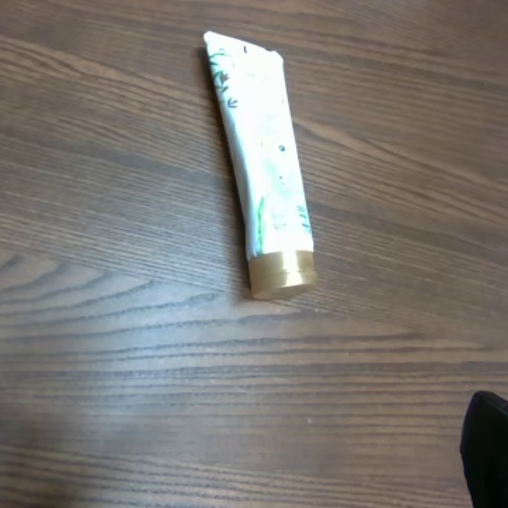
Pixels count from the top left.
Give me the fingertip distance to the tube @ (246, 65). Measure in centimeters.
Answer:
32.0cm.
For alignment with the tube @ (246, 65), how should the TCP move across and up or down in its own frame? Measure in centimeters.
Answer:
Right 2.4cm / up 4.8cm.
